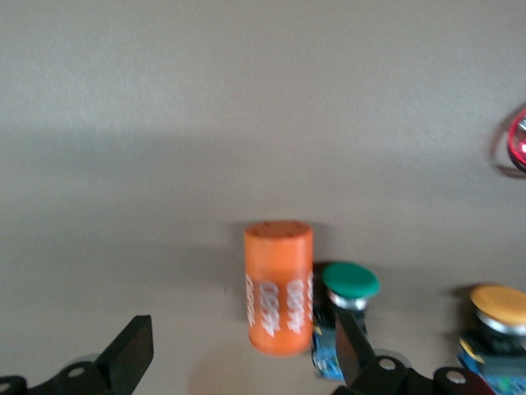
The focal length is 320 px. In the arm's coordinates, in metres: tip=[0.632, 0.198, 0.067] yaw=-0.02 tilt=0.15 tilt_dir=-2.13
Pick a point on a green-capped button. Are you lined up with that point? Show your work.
Green-capped button: pixel (348, 281)
Where the gripper would land: (253, 286)
Error right in the picture ≈ 0.062 m
Error up in the picture ≈ -0.004 m
Picture right, in the arm's axes = (cos(yaw), sin(yaw)) = (cos(-0.02), sin(-0.02)) = (1.000, -0.020)
Picture up, in the arm's axes = (-sin(yaw), cos(yaw)) = (0.020, 1.000)
Move = error right · picture right + error up · picture up = 0.062 · (1.000, -0.020) + (-0.004) · (0.020, 1.000) = (0.062, -0.005) m
Goal = tip + move = (0.632, 0.198) + (0.062, -0.005) = (0.694, 0.193) m
Distance to move = √(0.062² + (-0.005)²) = 0.062 m
Lined up (within 0.02 m)? 0.062 ≥ 0.02, so no
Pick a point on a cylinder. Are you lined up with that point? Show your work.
Cylinder: pixel (279, 288)
Where the gripper would land: (253, 286)
Error right in the picture ≈ 0.016 m
Error up in the picture ≈ 0.000 m
Picture right, in the arm's axes = (cos(yaw), sin(yaw)) = (cos(-0.02), sin(-0.02)) = (1.000, -0.020)
Picture up, in the arm's axes = (-sin(yaw), cos(yaw)) = (0.020, 1.000)
Move = error right · picture right + error up · picture up = 0.016 · (1.000, -0.020) + 0.000 · (0.020, 1.000) = (0.016, 0.000) m
Goal = tip + move = (0.632, 0.198) + (0.016, 0.000) = (0.648, 0.198) m
Distance to move = √(0.016² + 0.000²) = 0.016 m
Lined up (within 0.02 m)? 0.016 < 0.02, so yes
